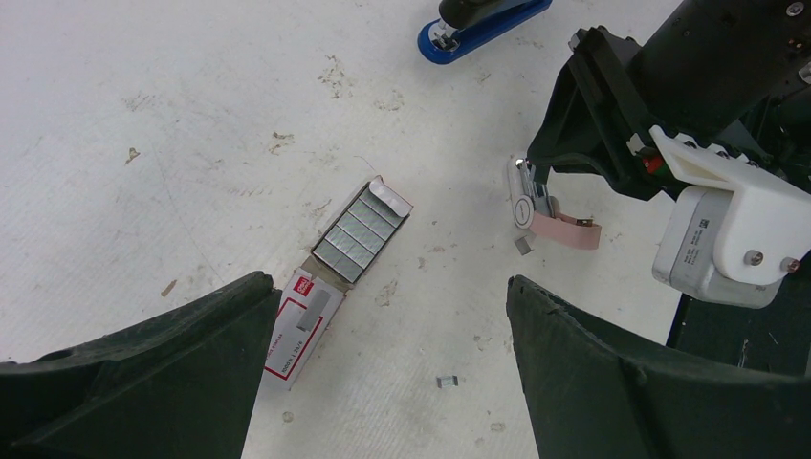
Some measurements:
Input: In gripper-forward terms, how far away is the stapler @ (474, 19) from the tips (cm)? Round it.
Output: 24cm
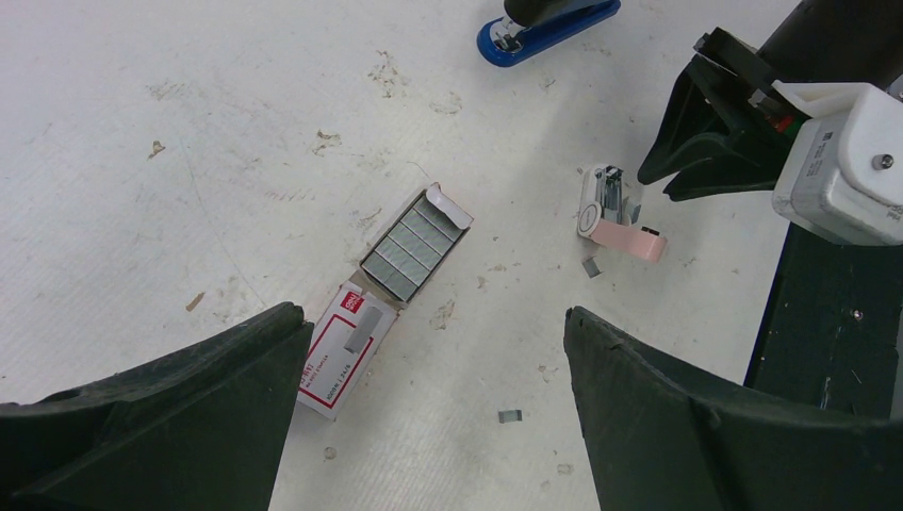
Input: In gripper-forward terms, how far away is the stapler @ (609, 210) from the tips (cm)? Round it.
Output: 15cm
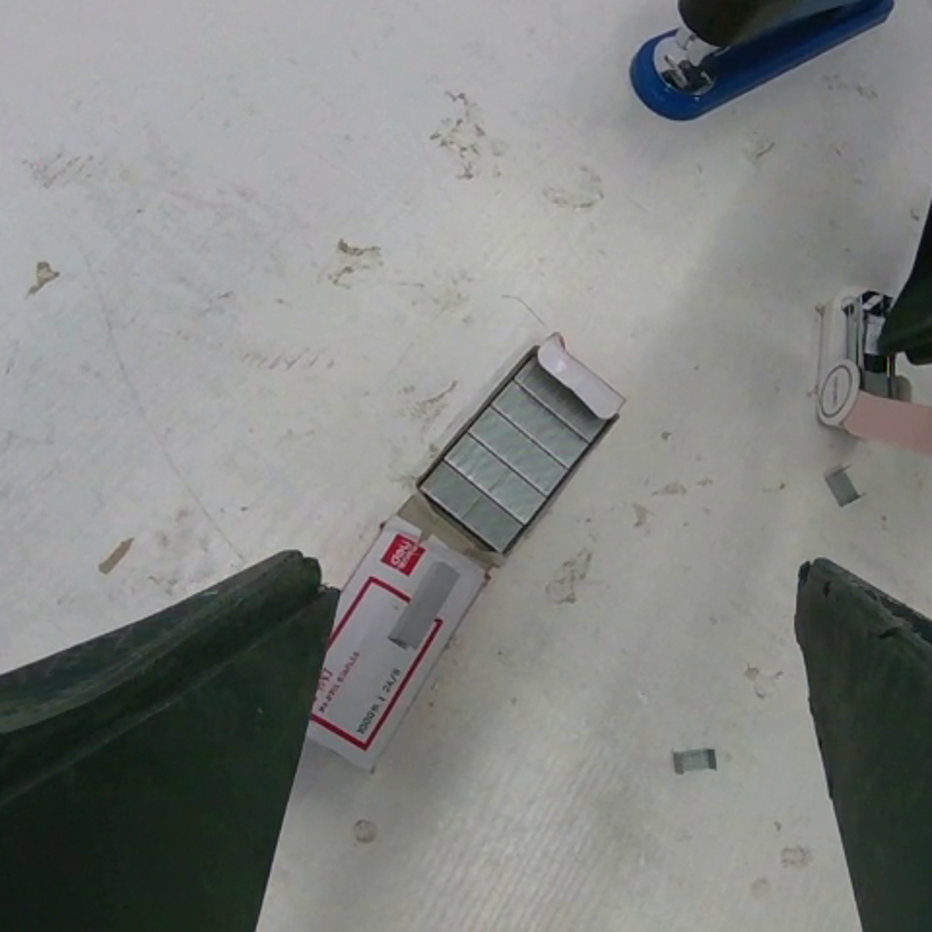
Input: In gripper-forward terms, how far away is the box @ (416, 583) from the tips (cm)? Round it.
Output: 5cm
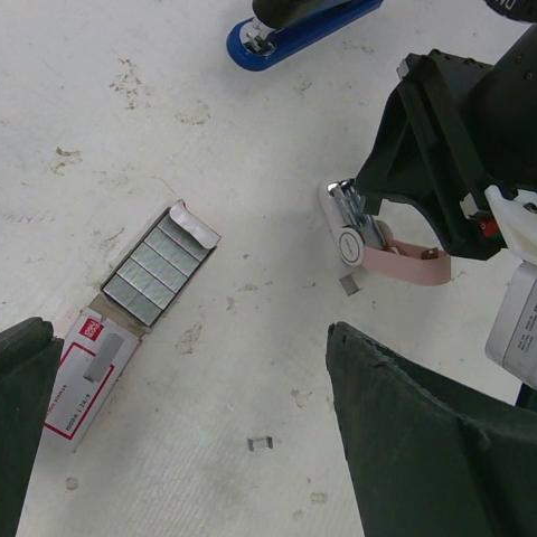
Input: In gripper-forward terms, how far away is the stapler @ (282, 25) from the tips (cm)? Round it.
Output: 24cm
